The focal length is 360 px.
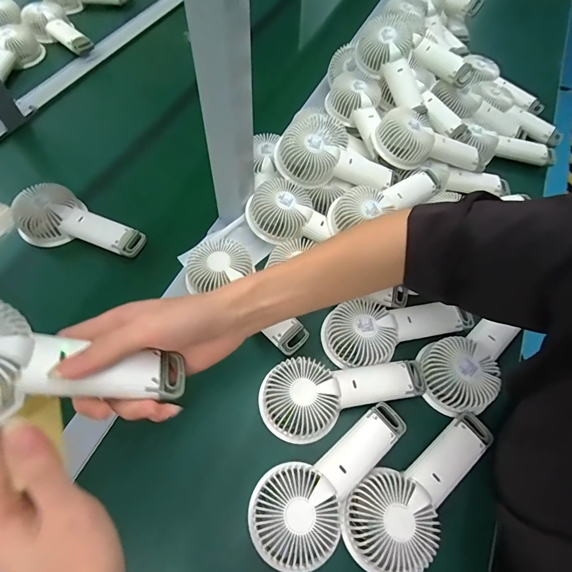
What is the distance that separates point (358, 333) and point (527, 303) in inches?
6.78

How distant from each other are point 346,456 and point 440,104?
0.539 meters

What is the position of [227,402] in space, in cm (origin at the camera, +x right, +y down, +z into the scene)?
(-8.2, 16.2, 50.3)

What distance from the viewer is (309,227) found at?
0.479 m

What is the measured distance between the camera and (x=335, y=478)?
34.7cm

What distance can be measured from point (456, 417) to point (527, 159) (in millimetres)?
458

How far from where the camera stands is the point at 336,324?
41.9 cm

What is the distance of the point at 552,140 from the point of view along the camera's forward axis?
2.034ft

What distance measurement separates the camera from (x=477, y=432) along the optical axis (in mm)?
385

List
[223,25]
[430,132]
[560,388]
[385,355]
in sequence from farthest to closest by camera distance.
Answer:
[430,132], [385,355], [223,25], [560,388]

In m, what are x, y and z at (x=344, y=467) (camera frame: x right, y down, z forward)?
(0.058, 0.177, 0.353)

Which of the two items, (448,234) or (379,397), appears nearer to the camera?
(448,234)

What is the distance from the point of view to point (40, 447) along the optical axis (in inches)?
7.86

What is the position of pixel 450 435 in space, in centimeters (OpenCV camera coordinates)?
(17.2, 15.6, 37.6)

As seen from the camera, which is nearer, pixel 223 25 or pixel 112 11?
pixel 223 25

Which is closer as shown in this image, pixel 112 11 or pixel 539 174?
pixel 539 174

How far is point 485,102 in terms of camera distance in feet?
2.004

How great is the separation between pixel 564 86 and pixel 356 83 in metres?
1.764

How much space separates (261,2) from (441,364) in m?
1.627

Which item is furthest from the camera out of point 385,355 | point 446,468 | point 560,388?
point 385,355

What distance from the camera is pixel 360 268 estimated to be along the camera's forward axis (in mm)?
362

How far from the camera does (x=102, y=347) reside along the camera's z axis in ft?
0.793

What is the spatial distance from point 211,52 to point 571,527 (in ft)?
1.446
